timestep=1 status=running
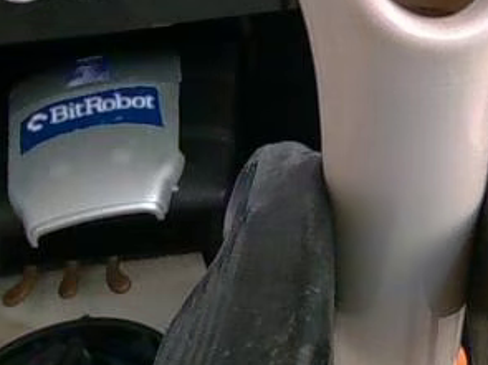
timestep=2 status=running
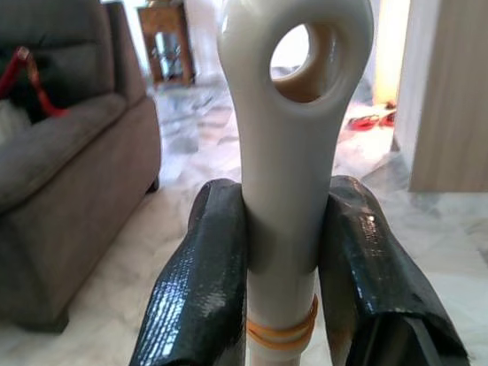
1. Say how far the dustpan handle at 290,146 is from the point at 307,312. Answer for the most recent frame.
0.057 m.
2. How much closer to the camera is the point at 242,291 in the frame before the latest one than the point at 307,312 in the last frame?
0.039 m.
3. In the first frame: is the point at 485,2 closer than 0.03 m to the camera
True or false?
False.
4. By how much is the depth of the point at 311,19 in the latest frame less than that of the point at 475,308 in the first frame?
0.023 m.
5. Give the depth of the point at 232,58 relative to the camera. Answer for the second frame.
0.064 m.
